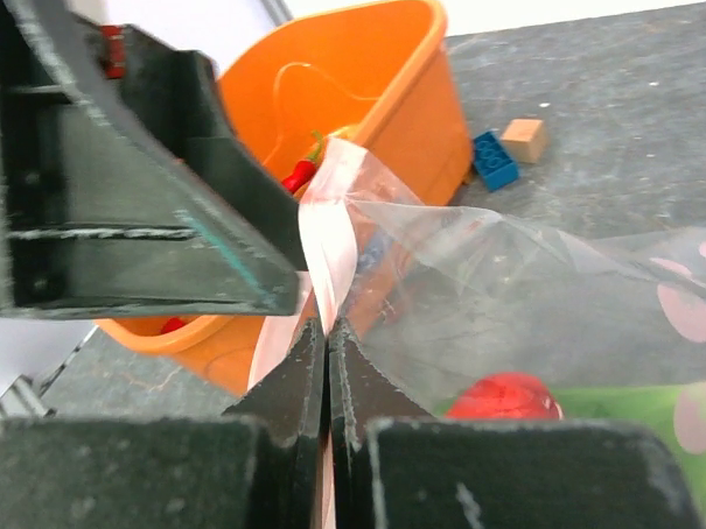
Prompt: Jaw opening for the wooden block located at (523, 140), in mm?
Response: 44 mm

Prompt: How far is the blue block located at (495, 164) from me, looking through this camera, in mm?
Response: 483 mm

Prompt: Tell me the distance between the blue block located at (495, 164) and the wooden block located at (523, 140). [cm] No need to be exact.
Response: 3 cm

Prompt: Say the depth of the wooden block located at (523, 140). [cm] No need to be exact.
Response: 47 cm

